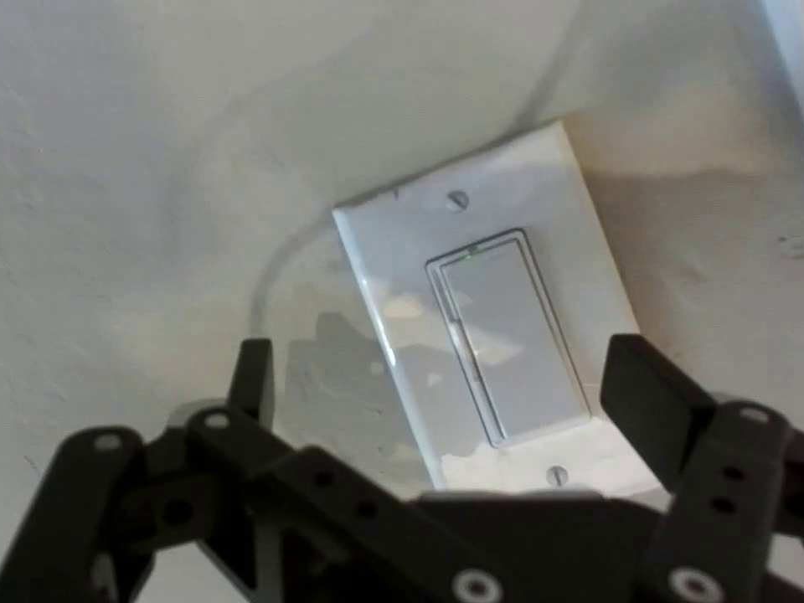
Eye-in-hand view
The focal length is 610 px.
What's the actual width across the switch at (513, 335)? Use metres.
0.03 metres

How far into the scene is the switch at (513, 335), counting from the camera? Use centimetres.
20 centimetres

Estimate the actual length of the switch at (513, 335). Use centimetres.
6 centimetres

